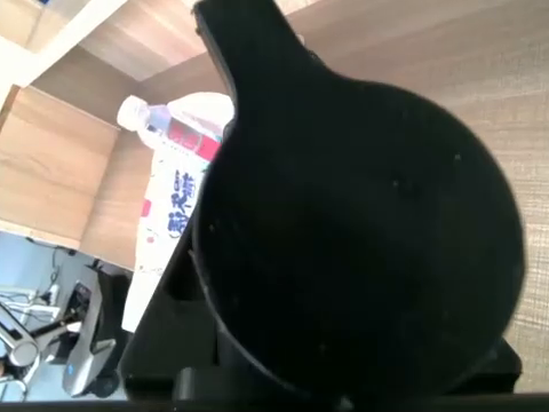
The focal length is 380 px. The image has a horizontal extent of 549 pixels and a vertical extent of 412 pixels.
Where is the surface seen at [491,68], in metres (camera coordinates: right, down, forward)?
(0.206, -0.132, 0.365)

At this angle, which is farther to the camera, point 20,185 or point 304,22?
point 20,185

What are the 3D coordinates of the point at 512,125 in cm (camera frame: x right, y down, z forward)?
(20.8, -7.1, 33.5)

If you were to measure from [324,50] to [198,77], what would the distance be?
0.33 m

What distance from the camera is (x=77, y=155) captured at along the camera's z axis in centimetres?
90.4

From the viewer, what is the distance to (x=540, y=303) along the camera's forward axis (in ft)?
0.94

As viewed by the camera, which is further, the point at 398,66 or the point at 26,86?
the point at 26,86

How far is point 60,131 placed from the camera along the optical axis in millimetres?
873

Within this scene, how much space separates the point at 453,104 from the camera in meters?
0.38

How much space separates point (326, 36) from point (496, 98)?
271 millimetres

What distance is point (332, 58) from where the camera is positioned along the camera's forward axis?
0.51 metres

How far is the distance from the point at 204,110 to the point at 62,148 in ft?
1.82

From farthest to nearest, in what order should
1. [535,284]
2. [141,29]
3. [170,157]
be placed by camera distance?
[141,29], [170,157], [535,284]

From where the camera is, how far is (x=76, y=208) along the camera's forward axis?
911 mm

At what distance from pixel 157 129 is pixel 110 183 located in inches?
20.60

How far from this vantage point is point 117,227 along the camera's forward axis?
805mm

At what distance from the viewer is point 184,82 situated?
0.80m

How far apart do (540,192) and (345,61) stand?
286 millimetres

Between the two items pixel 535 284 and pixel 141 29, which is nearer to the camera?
pixel 535 284

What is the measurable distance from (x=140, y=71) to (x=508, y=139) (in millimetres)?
847

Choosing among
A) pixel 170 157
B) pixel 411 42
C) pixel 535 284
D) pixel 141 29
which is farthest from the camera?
pixel 141 29

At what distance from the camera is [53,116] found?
0.86 meters

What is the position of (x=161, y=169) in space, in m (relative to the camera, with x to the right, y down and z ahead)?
(-0.160, -0.051, 0.522)
